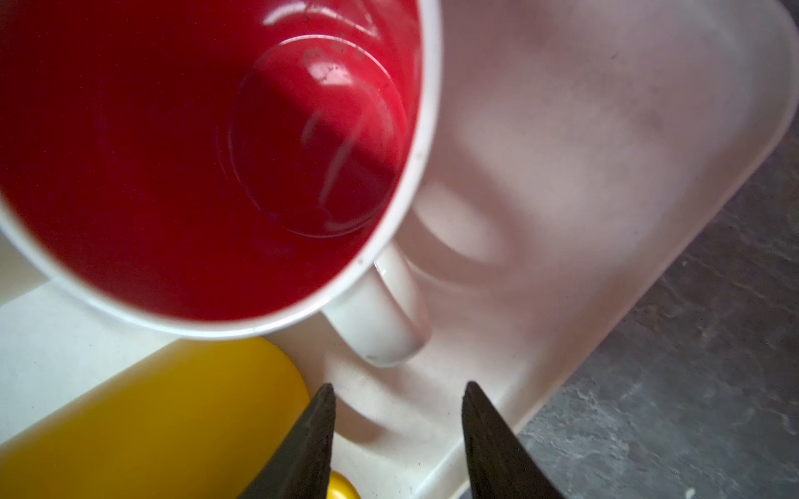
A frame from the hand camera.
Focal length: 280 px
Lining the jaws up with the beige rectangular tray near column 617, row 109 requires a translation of nine centimetres to the right and eight centimetres up.
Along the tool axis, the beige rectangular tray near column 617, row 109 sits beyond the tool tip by six centimetres.
